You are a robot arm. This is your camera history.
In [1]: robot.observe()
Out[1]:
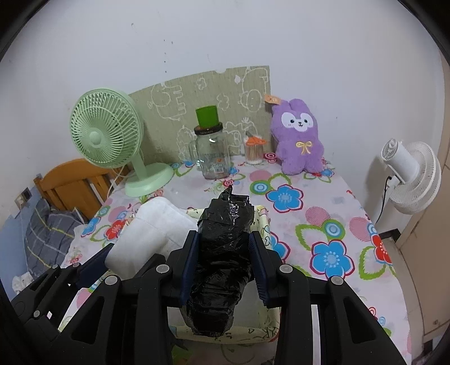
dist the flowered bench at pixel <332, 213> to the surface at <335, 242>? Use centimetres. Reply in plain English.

They're about 7.2 cm apart.

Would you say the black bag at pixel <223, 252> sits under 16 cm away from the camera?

yep

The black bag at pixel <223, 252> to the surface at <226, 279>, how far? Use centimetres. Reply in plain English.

They're about 1.8 cm apart.

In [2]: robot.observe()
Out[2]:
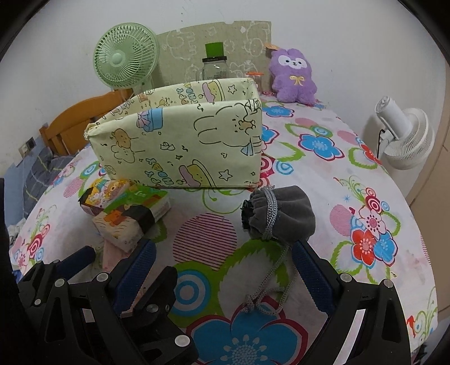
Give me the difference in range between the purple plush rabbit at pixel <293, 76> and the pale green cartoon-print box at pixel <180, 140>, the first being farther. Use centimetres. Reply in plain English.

23.4 cm farther.

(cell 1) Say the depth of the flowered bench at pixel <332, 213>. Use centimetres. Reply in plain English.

Roughly 29.8 cm.

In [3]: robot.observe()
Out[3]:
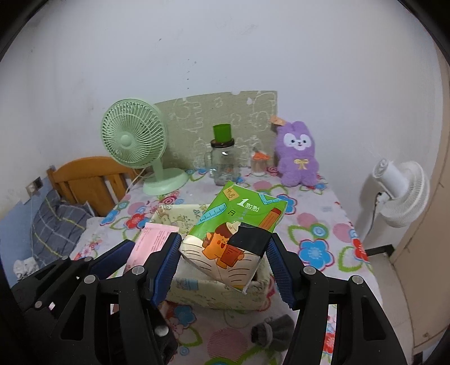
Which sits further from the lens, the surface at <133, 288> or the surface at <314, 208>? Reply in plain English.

The more distant is the surface at <314, 208>.

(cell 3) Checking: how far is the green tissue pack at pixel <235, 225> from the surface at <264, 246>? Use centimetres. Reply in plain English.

About 2.4 cm.

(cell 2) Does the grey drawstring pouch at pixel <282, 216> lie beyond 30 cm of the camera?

nope

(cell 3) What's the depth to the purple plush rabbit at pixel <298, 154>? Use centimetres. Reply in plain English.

It's about 47.9 cm away.

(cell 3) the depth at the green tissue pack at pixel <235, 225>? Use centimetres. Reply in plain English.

Approximately 11.3 cm.

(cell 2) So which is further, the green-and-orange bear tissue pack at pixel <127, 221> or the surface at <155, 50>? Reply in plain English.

The surface at <155, 50> is deeper.

